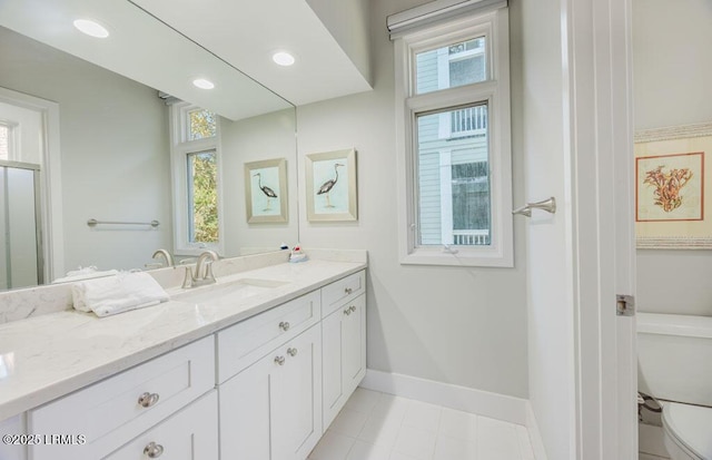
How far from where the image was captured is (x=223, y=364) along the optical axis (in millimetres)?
852

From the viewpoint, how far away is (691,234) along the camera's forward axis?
132 centimetres

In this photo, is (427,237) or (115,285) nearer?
(115,285)

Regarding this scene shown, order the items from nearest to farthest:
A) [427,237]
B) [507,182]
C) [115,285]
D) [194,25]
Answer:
[115,285]
[194,25]
[507,182]
[427,237]

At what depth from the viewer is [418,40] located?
6.05ft

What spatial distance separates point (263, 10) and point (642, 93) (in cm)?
189

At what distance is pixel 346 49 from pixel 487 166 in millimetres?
1102

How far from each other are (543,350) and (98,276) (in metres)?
1.89

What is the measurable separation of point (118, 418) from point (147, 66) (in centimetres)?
148

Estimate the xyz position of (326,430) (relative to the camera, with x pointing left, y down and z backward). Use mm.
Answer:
(164, 1111, -1508)

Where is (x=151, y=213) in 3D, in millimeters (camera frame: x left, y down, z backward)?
(965, -79, -1284)

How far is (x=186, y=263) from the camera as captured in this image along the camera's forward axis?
1.39 metres

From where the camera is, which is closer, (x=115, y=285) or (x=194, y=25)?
(x=115, y=285)

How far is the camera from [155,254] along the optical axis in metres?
1.28

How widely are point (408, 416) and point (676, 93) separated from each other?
2.24 m

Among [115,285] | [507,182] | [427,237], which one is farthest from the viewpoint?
[427,237]

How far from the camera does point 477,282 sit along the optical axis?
5.58 feet

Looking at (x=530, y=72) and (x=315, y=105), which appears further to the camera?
(x=315, y=105)

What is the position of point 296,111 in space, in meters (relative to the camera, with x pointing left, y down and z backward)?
(0.48, -0.95, -2.19)

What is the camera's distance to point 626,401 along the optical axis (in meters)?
0.74

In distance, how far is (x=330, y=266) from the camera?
184cm

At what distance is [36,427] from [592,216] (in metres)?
1.30

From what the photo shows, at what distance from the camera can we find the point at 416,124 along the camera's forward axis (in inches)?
75.4
